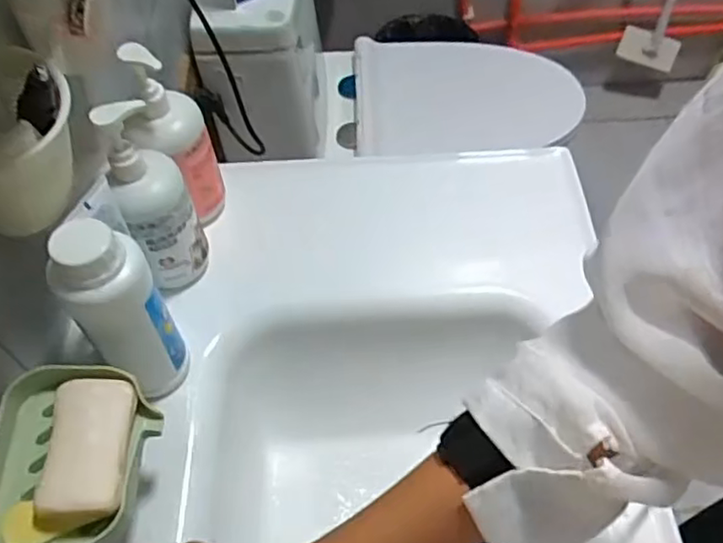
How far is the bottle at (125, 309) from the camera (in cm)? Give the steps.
Edge pixels: (63, 223), (175, 389)
Physical span ≈ 15.7 cm
Span in pixels = √((175 − 63)² + (389 − 223)²) = 200 px
Focal length ≈ 650 px
Distance from the camera = focal length × physical span / span in pixels = 650 × 15.7 / 200 = 51.0 cm
